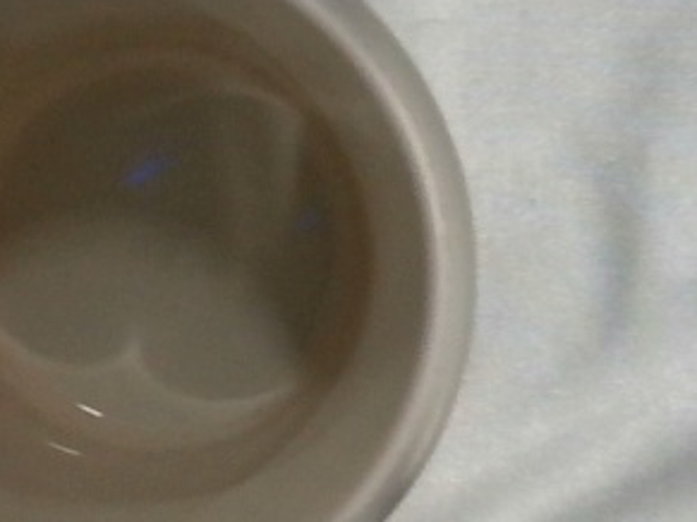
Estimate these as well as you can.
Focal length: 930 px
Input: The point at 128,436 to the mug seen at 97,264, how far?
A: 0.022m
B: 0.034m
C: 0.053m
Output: B
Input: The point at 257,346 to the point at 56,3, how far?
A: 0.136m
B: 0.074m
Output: B
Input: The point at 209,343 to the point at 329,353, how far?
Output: 0.024m
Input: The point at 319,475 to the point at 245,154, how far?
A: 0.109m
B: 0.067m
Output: B
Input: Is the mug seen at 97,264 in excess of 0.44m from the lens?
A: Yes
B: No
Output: B
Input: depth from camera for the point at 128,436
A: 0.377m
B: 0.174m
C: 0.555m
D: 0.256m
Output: B
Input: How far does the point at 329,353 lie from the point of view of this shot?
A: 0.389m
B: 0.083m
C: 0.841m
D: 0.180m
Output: D
